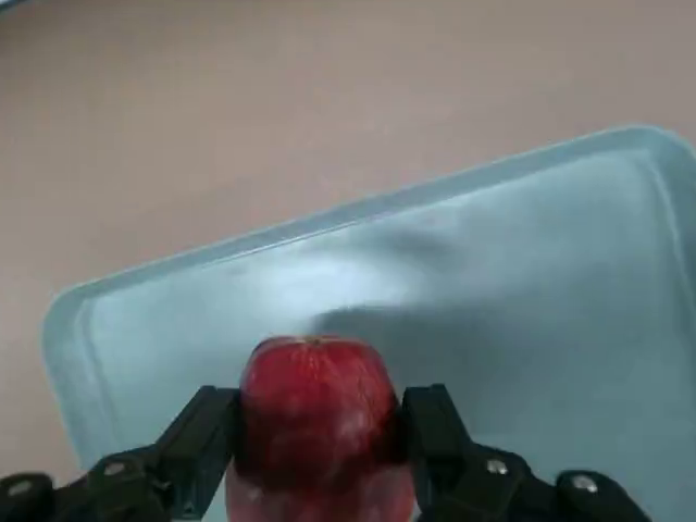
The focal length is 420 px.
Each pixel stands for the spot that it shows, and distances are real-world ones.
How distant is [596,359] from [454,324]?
0.237ft

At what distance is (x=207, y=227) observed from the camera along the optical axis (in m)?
0.232

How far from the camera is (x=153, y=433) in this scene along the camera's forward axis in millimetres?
248

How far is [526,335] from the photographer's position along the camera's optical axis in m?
0.213

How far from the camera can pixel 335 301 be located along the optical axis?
225mm

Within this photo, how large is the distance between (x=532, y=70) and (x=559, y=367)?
0.484 ft

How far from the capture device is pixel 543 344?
0.697ft

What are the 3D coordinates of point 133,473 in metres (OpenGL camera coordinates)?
(-0.048, -0.045, -0.091)

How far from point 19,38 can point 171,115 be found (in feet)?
0.329

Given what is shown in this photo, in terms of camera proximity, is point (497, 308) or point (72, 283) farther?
point (72, 283)

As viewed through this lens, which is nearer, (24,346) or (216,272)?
(216,272)

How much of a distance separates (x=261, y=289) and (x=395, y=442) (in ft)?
0.412

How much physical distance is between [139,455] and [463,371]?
0.163m

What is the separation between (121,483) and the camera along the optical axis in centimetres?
8.8

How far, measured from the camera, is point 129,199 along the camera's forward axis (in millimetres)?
236

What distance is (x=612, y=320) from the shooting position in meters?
0.207

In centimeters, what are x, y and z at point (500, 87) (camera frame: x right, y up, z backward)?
(7.3, 8.7, -20.4)

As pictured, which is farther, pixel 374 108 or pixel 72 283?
pixel 72 283

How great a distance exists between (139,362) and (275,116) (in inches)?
6.34

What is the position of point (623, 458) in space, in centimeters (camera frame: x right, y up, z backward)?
(13.9, -9.8, -21.3)

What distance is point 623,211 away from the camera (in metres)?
0.201
